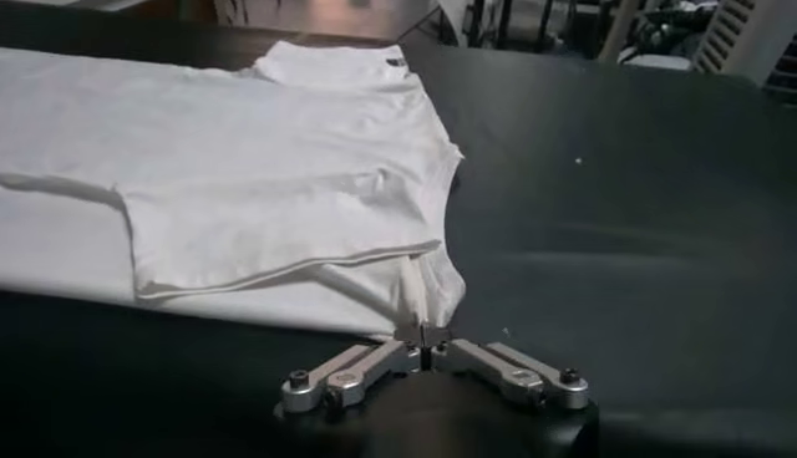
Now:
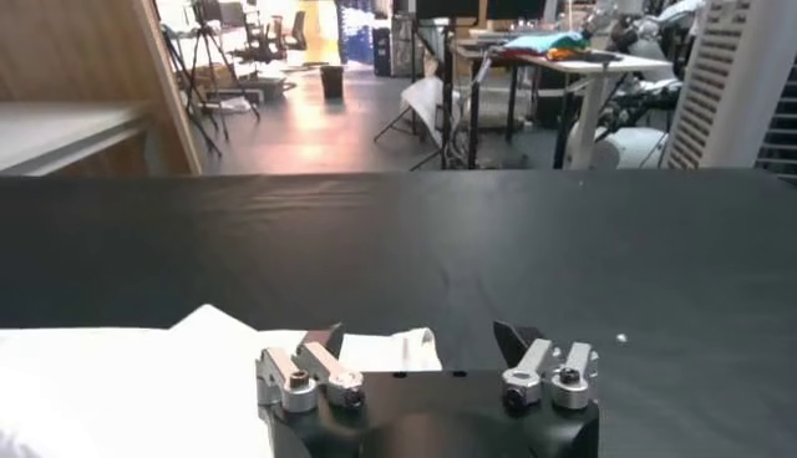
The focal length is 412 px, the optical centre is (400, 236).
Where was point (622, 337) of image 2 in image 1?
[580, 163]
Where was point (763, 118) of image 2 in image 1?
[781, 45]
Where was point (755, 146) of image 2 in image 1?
[766, 71]
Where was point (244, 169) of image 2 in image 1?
hidden
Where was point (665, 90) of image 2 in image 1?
[700, 10]
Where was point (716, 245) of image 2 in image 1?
[677, 122]
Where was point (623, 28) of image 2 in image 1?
out of view
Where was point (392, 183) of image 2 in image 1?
[421, 51]
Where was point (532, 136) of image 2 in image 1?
[560, 55]
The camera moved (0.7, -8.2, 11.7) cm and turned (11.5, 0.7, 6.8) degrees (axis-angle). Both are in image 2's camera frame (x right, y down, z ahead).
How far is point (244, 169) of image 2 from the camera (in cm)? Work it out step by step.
Match in image 1: hidden, so can't triangulate
Depth ≈ 293.4 cm
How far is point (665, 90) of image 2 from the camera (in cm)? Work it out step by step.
Match in image 1: (700, 10)
Lens distortion: small
Without the rotation = (700, 10) rotated by (-11.5, -0.7, -6.8) degrees = (645, 80)
Disparity in x = 645 - 665 = -20 px
Pixels from centre = 645 - 400 = 245 px
Depth = (focal length * move right - pixels from centre * move ahead) / disparity = (412 * 0.7 - 245 * 11.7) / (-20) = (288.4 - 2866.5) / (-20) = -2578.1 / (-20) = 128.9 cm
